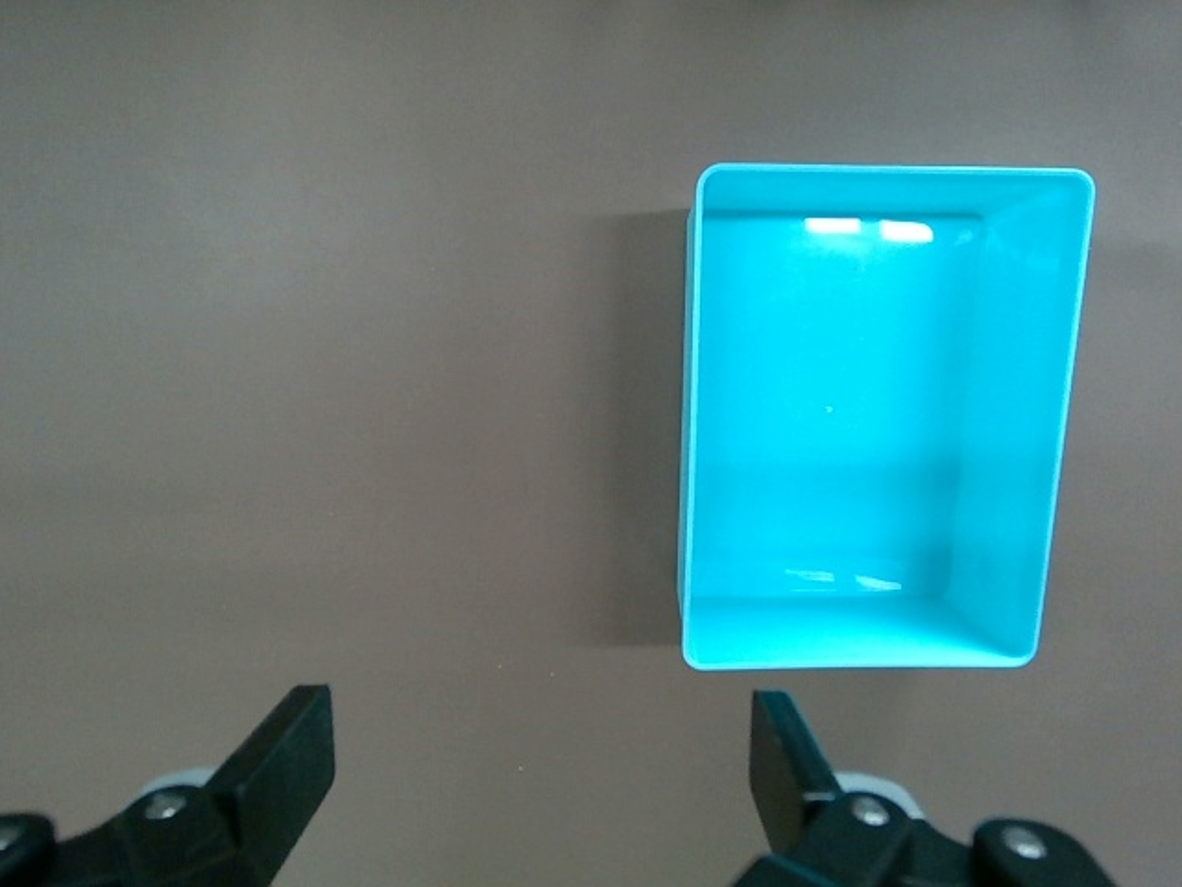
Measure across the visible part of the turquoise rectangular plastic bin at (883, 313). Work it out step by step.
Real size: about 31.7 cm
Edge pixels: (878, 665), (891, 168)
Size in the image = sqrt((891 - 878)^2 + (665 - 168)^2) = 497 px
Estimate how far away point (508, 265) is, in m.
0.521
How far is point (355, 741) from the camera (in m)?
0.587
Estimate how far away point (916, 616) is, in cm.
54.2
